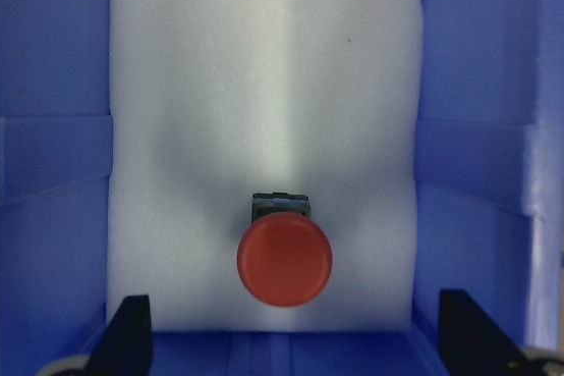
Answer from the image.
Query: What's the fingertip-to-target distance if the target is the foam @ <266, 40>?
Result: About 14.7 cm.
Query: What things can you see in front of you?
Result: I can see a red push button with a dark base, a white foam-like sheet, a blue bin and the dark tips of my gripper.
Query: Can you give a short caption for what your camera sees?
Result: Red push button in a lined blue bin
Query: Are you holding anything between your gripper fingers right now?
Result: No, there is nothing held between my gripper fingers.
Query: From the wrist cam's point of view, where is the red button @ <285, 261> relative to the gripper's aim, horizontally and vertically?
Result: Needs 0.0 cm left and 0.4 cm up to point at the red button @ <285, 261>.
